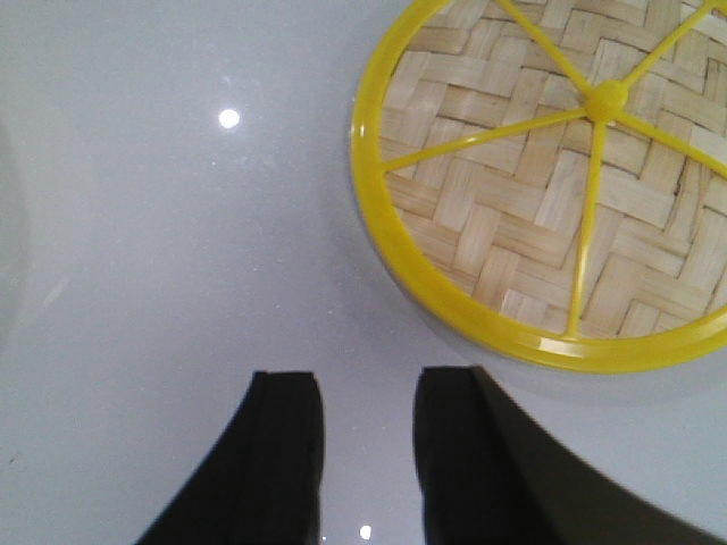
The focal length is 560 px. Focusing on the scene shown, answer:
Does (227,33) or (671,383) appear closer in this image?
(671,383)

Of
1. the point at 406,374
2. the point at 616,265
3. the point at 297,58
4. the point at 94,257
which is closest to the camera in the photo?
the point at 616,265

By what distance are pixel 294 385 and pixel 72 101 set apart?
27.5 centimetres

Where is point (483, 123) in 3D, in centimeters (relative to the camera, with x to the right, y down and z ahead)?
(5.7, -6.2, 25.6)

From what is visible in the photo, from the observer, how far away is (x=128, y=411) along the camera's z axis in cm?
26.4

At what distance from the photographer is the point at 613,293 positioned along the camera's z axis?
0.787ft

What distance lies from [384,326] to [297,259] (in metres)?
0.055

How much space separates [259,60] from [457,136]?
12.5 cm

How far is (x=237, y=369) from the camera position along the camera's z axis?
0.874 ft

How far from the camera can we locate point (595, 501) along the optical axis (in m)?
0.071

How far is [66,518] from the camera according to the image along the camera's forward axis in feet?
0.830

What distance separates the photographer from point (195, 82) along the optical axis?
1.012ft

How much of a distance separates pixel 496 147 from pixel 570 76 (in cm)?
4.6

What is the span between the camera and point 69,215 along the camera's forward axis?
0.292 metres

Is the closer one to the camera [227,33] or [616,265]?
[616,265]

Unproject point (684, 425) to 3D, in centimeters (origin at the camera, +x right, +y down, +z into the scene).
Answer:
(14.4, 7.3, 24.9)

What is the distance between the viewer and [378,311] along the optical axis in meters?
0.270

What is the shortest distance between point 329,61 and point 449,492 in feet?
0.882

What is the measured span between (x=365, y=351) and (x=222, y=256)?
0.086m

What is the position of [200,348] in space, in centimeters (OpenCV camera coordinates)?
(-7.7, 4.3, 27.0)

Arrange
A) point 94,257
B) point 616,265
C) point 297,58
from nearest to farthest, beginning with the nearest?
point 616,265 → point 94,257 → point 297,58

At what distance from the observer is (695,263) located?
24.0 cm

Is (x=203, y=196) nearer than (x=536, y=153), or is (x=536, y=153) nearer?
(x=536, y=153)
